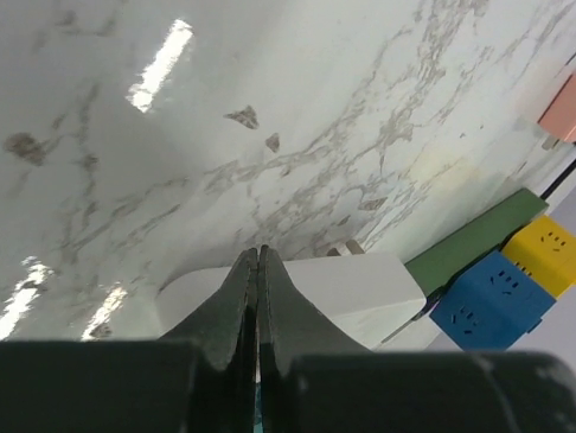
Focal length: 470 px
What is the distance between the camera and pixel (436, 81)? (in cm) 20.7 centimetres
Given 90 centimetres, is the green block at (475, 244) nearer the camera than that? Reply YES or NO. YES
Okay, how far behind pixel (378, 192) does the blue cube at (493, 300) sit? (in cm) 11.1 centimetres
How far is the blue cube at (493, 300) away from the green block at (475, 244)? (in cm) 6.1 centimetres
